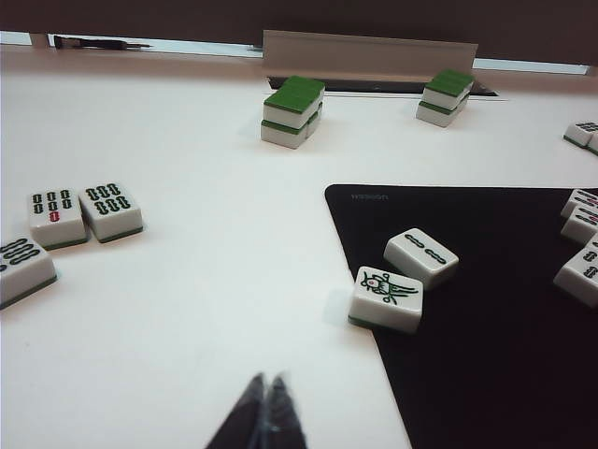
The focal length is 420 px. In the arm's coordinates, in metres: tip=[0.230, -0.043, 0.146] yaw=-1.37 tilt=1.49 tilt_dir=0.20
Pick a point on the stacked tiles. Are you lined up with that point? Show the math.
Stacked tiles: pixel (292, 109)
Spot straight below the gripper: below the picture
Offset right in the picture ≈ -0.006 m
Offset up in the picture ≈ 0.383 m
Picture right, in the arm's axes = (cos(yaw), sin(yaw)) = (cos(-1.37), sin(-1.37)) = (0.199, -0.980)
Picture up, in the arm's axes = (-sin(yaw), cos(yaw)) = (0.980, 0.199)
Move = offset right × picture right + offset up × picture up = -0.006 × (0.199, -0.980) + 0.383 × (0.980, 0.199) = (0.374, 0.082) m
Goal = tip + move = (0.230, -0.043) + (0.374, 0.082) = (0.604, 0.039) m
Length of the move = √(0.374² + 0.082²) = 0.383 m
Lined up (within 0.02 m)? 0.383 ≥ 0.02, so no
